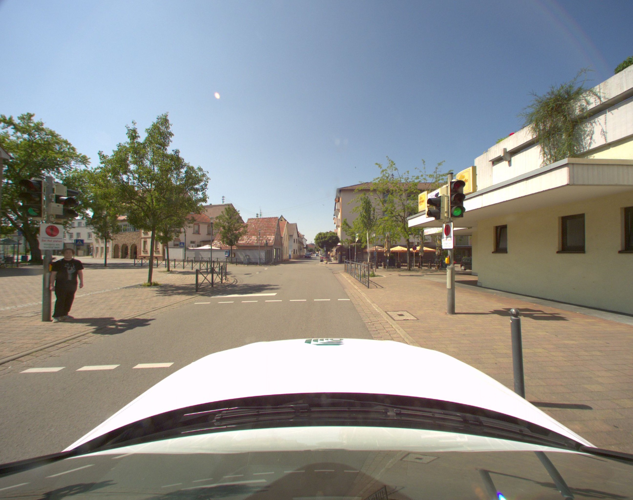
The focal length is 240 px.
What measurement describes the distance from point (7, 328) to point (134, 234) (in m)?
47.7

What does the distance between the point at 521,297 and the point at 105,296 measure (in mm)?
13748

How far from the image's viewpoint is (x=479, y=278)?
9.73 metres

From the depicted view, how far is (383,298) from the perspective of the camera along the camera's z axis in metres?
7.47

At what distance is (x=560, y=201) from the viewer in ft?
20.5

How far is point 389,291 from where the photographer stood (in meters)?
8.52

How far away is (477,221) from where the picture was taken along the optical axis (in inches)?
395

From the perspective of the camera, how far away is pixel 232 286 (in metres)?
11.7

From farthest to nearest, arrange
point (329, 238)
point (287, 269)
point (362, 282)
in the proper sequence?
point (329, 238), point (287, 269), point (362, 282)

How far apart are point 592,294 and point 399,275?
348 inches

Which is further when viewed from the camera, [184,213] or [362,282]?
[184,213]

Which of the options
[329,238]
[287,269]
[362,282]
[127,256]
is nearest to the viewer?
[362,282]

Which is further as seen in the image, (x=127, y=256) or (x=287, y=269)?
(x=127, y=256)

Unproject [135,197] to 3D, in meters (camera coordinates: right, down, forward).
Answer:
(-8.01, -2.20, 10.25)

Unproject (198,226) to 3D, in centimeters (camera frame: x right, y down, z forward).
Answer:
(-2307, -415, 4477)

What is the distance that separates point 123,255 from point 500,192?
59577 millimetres

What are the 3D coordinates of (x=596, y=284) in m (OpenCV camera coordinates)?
(6.70, 0.85, 5.77)

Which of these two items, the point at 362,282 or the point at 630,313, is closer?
the point at 630,313

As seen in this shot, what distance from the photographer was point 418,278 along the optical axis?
1245 centimetres

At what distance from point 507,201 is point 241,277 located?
601 inches

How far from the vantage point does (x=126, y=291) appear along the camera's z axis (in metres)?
9.58

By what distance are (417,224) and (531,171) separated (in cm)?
564

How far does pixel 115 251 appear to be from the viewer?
4844 centimetres
